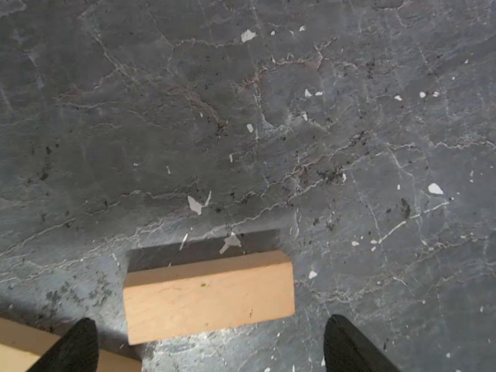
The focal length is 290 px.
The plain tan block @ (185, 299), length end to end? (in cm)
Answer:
7.5 cm
